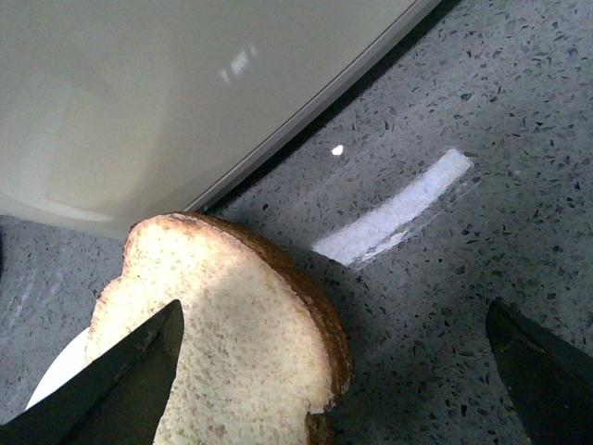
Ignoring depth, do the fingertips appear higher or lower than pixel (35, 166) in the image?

Lower.

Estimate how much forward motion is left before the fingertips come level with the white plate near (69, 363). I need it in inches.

1.5

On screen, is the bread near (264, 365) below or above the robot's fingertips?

Below.

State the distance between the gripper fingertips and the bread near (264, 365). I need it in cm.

2.3

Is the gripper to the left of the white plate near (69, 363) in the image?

No.

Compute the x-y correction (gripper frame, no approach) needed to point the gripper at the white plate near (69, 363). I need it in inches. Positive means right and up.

-4.5, -2.7

